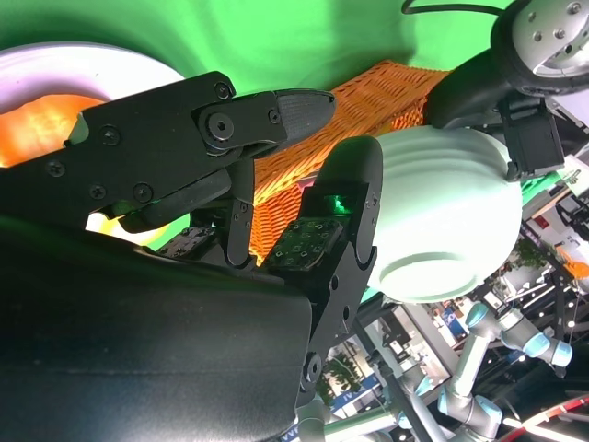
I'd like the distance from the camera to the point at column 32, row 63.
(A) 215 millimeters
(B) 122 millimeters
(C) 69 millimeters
A

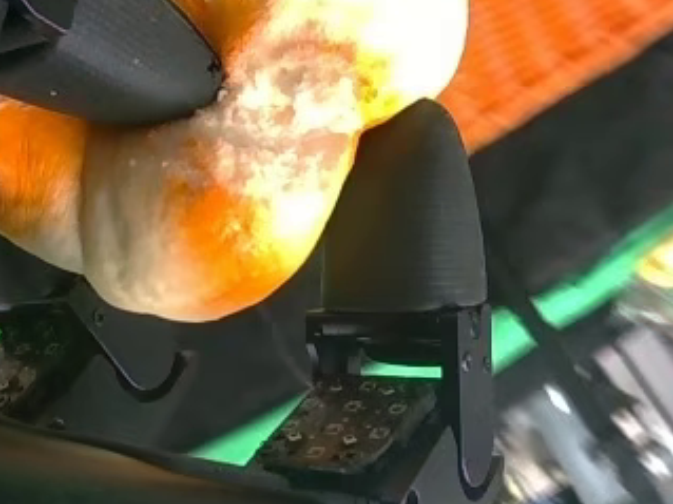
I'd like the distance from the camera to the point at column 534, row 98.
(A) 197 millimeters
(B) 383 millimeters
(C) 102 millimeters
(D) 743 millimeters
B

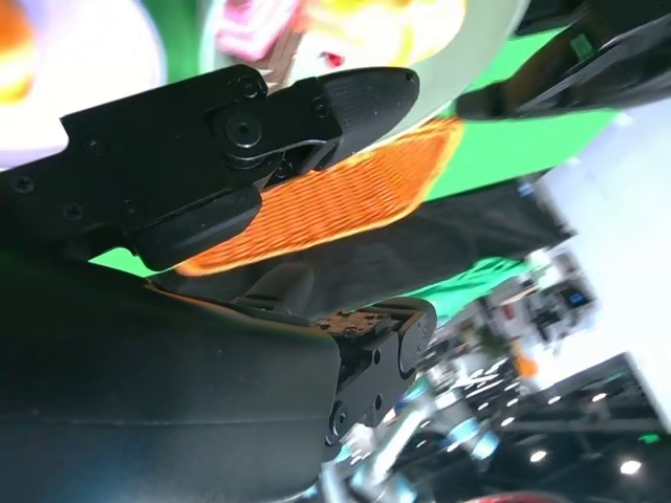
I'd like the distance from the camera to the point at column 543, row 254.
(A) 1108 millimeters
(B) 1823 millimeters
A

